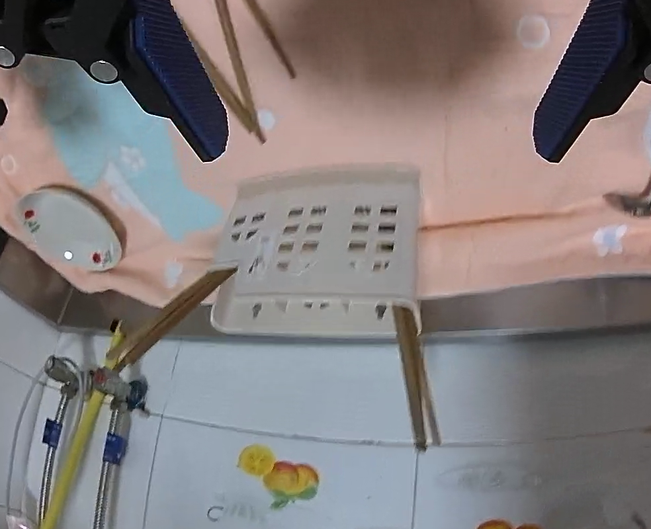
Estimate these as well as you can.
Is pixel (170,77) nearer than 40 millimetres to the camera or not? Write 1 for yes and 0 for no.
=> 0
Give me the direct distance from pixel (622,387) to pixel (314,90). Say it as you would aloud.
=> Four hundred four millimetres
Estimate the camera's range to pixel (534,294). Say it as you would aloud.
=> Three hundred seventy-six millimetres
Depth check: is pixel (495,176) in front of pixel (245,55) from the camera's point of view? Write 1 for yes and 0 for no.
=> 0
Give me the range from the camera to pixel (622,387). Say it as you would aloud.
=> Three hundred fifteen millimetres
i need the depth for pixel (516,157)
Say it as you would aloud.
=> Three hundred twenty-three millimetres
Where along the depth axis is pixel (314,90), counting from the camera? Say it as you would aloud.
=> Three hundred eleven millimetres
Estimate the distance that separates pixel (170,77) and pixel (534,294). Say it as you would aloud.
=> Three hundred ninety-three millimetres
